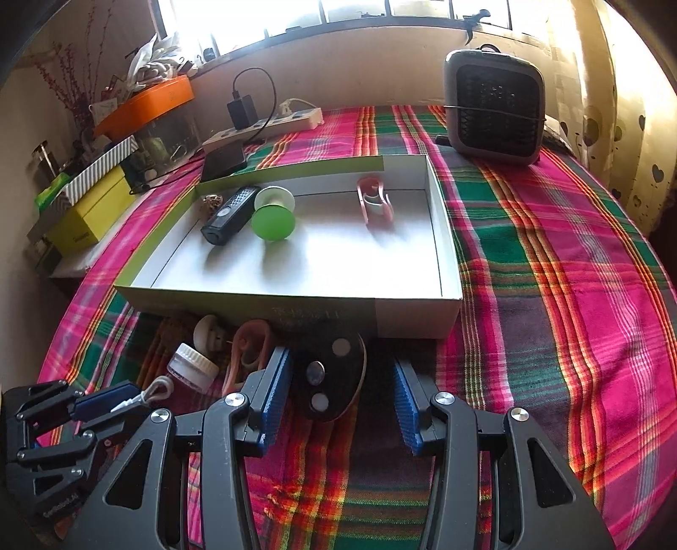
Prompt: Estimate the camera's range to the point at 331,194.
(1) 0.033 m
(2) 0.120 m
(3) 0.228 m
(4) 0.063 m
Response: (3)

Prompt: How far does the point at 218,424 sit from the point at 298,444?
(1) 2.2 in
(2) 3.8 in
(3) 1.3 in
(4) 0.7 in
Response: (1)

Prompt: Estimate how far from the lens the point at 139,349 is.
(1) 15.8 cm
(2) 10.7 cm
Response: (1)

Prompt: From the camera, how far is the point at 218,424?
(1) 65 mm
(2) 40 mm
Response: (1)

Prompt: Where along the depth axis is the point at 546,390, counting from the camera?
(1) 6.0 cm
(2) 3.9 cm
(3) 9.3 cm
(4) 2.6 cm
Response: (3)

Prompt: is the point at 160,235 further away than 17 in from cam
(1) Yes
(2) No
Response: (2)

